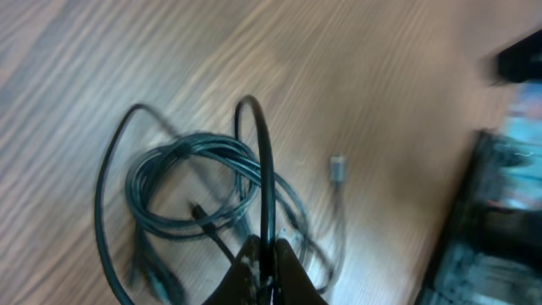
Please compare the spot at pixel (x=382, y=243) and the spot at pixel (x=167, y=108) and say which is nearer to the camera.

the spot at pixel (x=167, y=108)

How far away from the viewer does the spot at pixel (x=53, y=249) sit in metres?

roughly 0.213 meters

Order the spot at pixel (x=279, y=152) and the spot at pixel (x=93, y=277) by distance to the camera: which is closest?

the spot at pixel (x=93, y=277)

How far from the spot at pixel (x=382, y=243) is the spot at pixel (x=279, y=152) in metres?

roughly 0.173 meters

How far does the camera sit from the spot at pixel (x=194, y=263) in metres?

roughly 0.251 meters

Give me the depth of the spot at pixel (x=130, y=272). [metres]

roughly 0.231 meters

